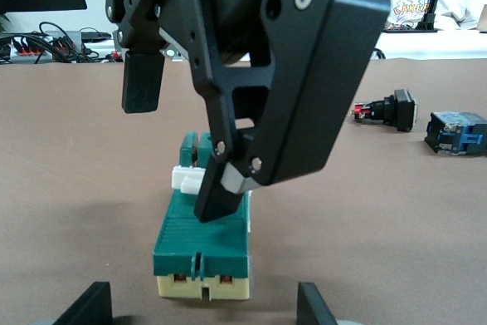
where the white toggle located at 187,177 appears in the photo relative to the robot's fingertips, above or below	above
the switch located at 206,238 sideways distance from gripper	right 0.2 centimeters
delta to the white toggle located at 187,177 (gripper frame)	left 1.0 centimeters, up 6.3 centimeters, forward 1.4 centimeters
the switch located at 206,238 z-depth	15.2 centimeters
